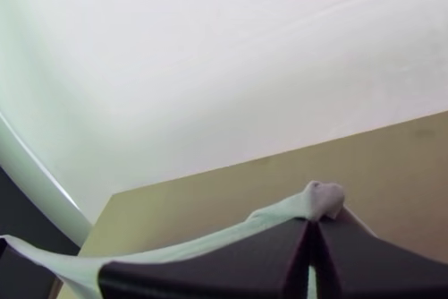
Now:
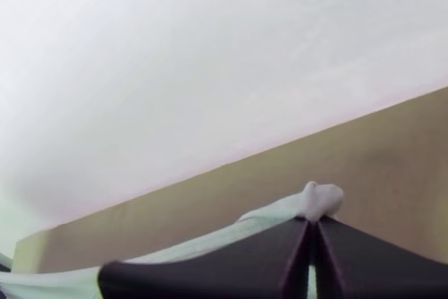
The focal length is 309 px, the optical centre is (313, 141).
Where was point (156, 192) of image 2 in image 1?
[298, 150]
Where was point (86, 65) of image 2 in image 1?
[289, 69]
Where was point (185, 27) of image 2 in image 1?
[349, 64]
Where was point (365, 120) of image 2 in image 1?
[420, 120]
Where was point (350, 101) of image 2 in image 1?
[414, 112]
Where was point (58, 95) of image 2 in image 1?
[261, 80]
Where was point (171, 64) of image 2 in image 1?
[336, 79]
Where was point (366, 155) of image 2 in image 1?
[420, 132]
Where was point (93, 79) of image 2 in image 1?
[290, 77]
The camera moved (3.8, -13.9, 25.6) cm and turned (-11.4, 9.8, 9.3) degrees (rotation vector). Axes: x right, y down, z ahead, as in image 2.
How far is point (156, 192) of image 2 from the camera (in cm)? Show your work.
In image 1: (298, 150)
Lens distortion: too large to triangulate
Estimated depth ≈ 29.4 cm
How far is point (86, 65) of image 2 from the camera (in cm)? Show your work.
In image 1: (289, 69)
Lens distortion: too large to triangulate
Estimated depth ≈ 19.6 cm
